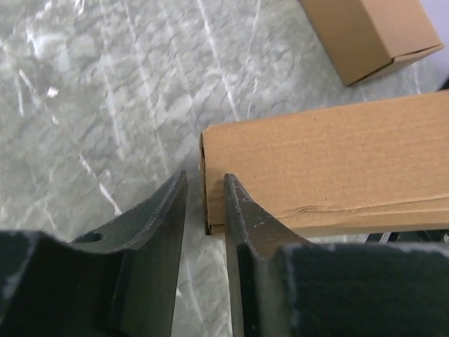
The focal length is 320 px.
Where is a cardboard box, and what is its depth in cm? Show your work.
Position in the image: (384, 165)
Endpoints: (339, 106), (346, 233)
Span in pixels = √((346 − 339)² + (233 − 106)²) = 127 px
Real span ≈ 6.1 cm
Distance = focal length × real span / span in pixels = 320 × 6.1 / 127 = 15.4 cm
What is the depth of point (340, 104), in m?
0.37
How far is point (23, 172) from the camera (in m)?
0.18
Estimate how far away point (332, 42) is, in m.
0.38
